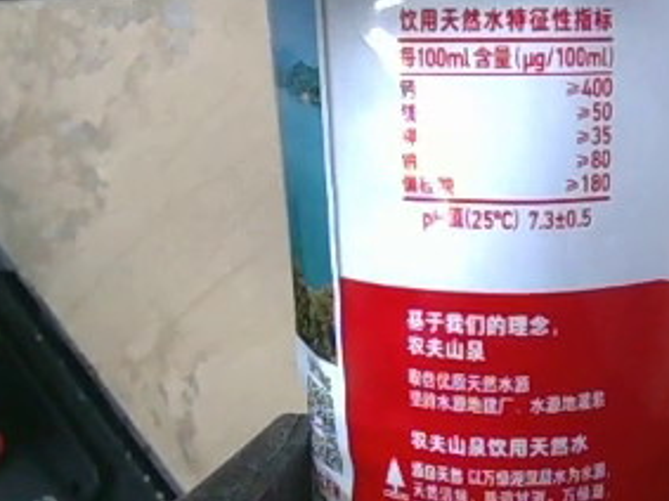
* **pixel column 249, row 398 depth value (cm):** 43.6
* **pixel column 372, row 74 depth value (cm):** 10.4
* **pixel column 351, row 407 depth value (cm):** 11.6
